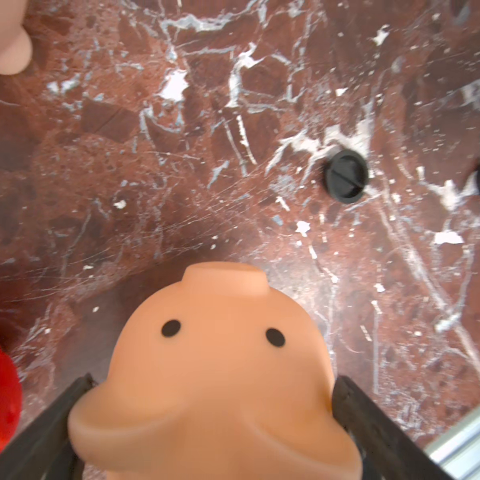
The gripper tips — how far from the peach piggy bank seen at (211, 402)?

About 1.6 centimetres

